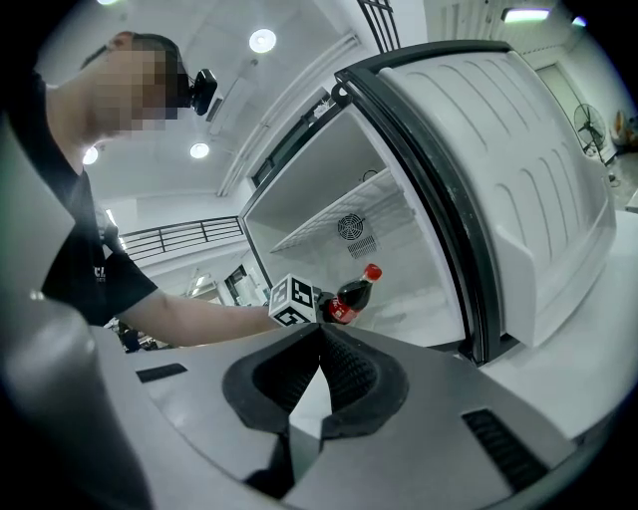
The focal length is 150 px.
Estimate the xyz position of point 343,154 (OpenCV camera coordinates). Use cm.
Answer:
(5.2, -21.4, 30.1)

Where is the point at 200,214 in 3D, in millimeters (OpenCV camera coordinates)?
(-3704, -1125, 3916)

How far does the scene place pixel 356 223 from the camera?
1.436 feet

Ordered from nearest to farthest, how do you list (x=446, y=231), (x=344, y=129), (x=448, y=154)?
(x=448, y=154)
(x=446, y=231)
(x=344, y=129)

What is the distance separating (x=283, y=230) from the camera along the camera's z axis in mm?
483

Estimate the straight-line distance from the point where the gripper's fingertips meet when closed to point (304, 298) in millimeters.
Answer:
175

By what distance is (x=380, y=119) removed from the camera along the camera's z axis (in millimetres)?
134

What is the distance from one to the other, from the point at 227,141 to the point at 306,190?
490.8 centimetres

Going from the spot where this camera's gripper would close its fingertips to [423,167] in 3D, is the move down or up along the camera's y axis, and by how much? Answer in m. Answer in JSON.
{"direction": "up", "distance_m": 0.140}

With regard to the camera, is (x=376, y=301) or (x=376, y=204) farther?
(x=376, y=301)

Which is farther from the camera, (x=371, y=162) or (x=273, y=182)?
(x=371, y=162)

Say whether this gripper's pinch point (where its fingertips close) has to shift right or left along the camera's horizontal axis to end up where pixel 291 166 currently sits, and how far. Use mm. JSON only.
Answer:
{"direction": "left", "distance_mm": 51}

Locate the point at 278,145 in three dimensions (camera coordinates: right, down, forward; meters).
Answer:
(-1.217, -3.083, 3.831)

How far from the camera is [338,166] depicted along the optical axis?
34.1 centimetres

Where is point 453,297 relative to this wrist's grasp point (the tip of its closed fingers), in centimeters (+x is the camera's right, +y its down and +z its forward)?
(19.4, 1.3, 6.1)

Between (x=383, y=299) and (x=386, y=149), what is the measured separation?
0.415 meters

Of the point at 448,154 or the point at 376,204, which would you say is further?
the point at 376,204

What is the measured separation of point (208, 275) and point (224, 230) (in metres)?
1.694

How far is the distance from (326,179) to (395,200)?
192 millimetres

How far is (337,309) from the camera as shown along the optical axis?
296 millimetres

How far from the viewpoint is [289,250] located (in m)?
0.475

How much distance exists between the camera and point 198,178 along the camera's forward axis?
376.8 centimetres

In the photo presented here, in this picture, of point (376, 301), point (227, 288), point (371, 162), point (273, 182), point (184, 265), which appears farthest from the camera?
point (227, 288)

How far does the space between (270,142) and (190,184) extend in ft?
9.425

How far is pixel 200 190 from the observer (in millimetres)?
4042

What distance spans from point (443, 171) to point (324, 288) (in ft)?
1.560

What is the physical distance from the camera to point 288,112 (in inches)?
119.25
